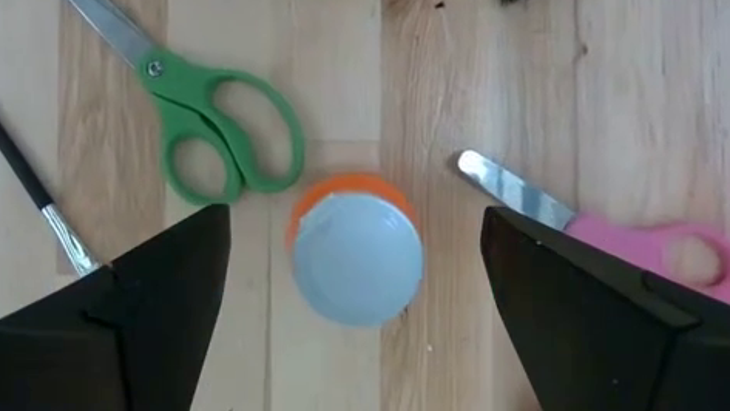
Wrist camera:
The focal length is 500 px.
Horizontal position check: is the pink scissors @ [638, 244] right or left of the green scissors @ [181, 84] in the image? Answer in JSON.
Answer:
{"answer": "right"}
Assuming the green scissors @ [181, 84] stays put, should the pink scissors @ [638, 244] be carried down or up in the picture to reach it? Answer in JSON.
Answer:
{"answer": "up"}
Would the fingertips overshoot the level of the pink scissors @ [638, 244] were the gripper moved 3 cm forward along its axis? Answer in JSON.
Answer:
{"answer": false}
